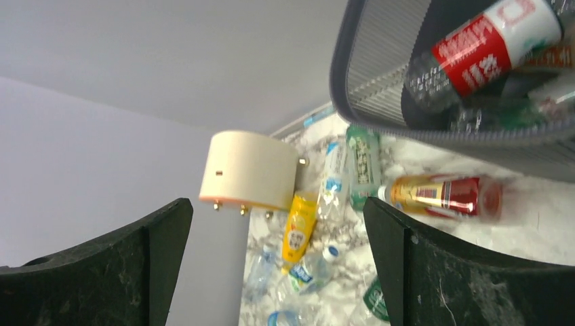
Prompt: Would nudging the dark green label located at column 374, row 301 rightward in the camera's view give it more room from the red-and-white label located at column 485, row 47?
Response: No

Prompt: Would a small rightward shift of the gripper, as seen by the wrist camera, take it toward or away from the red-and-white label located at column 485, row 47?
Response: Toward

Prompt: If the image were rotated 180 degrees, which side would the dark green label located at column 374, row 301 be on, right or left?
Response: Left

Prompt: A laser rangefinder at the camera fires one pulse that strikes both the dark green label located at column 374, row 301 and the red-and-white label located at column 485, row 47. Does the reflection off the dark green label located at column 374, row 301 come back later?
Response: Yes

